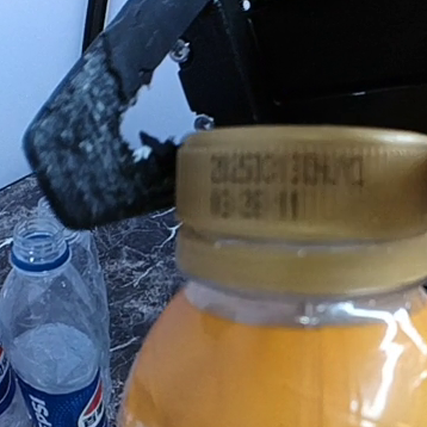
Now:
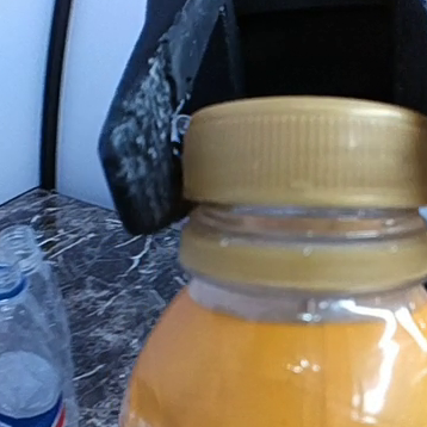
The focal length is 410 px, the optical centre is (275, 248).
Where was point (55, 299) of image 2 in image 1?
[95, 270]
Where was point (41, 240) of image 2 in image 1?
hidden
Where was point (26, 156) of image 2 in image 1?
hidden
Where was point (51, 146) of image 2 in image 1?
hidden
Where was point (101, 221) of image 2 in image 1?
hidden
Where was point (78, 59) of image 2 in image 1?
hidden
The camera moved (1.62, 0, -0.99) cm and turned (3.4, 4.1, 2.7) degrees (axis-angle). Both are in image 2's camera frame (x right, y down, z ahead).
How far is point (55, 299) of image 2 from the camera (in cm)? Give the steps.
Same point in image 1: (95, 270)
Lens distortion: too large to triangulate
Estimated depth ≈ 27.1 cm
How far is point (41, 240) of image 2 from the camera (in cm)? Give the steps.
Same point in image 1: hidden, so can't triangulate
Estimated depth ≈ 60.3 cm
